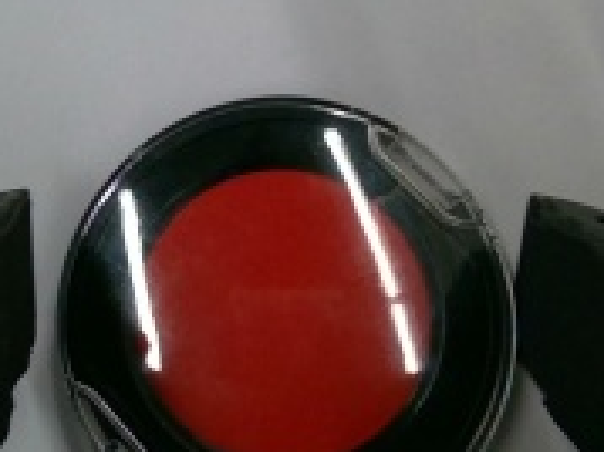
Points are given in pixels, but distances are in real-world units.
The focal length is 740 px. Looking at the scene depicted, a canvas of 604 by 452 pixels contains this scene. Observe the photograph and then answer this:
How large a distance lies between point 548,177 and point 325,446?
0.178 ft

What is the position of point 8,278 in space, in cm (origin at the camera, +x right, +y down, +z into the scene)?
(-3.4, 0.6, 8.1)

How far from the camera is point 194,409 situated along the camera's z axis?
3.88 inches

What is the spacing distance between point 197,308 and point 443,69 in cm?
5.6

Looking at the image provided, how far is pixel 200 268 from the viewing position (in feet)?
0.33

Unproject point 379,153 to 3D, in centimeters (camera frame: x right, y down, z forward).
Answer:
(1.0, -1.0, 10.4)

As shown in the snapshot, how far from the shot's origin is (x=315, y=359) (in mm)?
101

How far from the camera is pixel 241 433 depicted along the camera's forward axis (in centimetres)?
9.9

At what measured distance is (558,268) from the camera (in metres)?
0.09

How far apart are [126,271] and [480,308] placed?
4.6cm

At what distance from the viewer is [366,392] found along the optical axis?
3.97 inches

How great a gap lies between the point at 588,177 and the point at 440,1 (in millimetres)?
36

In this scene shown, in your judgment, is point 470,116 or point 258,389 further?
point 470,116

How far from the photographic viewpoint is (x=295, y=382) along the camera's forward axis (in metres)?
0.10

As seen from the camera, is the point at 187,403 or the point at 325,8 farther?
the point at 325,8

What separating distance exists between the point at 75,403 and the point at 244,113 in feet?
0.15

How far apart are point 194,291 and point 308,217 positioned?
0.02 meters

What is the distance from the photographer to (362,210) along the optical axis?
0.343 feet

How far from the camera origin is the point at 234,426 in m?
0.10

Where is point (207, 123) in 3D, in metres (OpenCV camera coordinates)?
(-0.014, -0.015, 0.105)

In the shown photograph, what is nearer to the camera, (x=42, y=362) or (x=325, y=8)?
(x=42, y=362)
